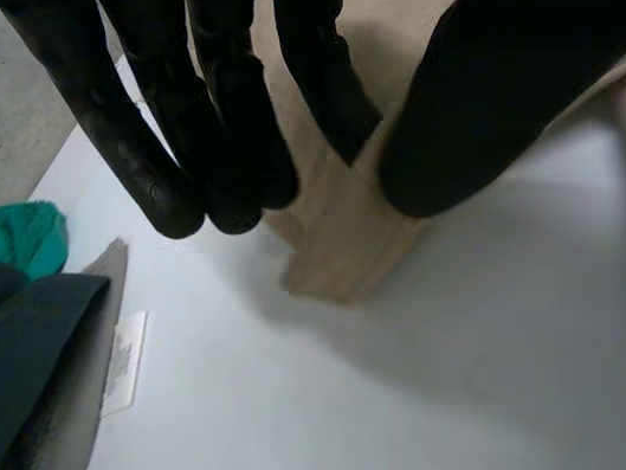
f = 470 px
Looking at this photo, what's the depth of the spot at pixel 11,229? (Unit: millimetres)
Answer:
around 348 mm
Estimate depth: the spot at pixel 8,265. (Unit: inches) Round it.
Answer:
around 11 in
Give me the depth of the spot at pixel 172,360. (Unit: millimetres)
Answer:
around 191 mm
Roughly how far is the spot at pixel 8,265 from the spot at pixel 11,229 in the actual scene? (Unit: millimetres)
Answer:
around 71 mm
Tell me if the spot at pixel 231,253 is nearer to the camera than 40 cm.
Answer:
yep
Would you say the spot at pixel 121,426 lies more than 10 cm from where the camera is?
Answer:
yep
